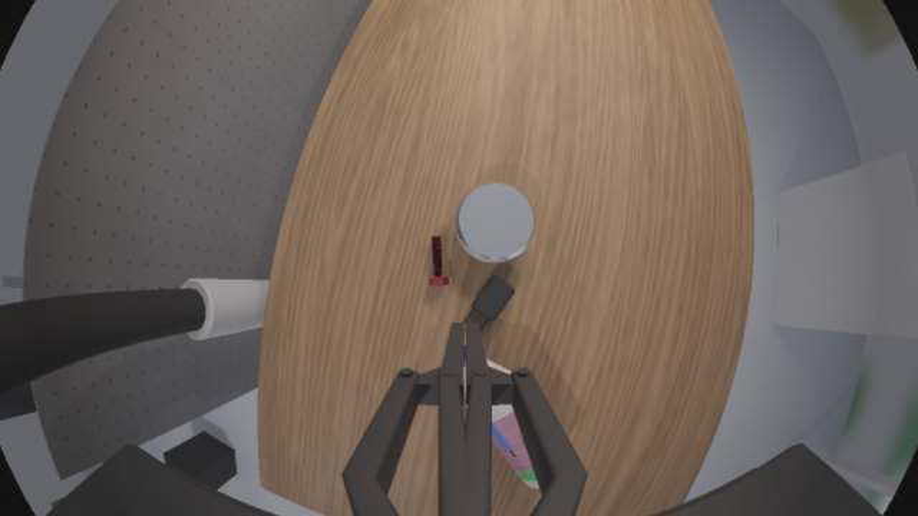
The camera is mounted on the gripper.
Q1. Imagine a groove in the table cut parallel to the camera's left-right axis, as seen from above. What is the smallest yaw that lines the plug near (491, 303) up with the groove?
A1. ~54°

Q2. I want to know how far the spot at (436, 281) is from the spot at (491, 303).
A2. ~6.1 centimetres

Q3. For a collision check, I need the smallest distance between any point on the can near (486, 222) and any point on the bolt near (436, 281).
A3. ~1.7 centimetres

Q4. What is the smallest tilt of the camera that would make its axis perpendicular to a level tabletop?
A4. ~4°

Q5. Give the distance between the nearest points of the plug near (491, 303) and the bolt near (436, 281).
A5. ~3.2 centimetres

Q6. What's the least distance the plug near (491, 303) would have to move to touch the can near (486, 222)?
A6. ~1.4 centimetres

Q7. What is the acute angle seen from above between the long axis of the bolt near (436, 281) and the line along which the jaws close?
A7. ~87°

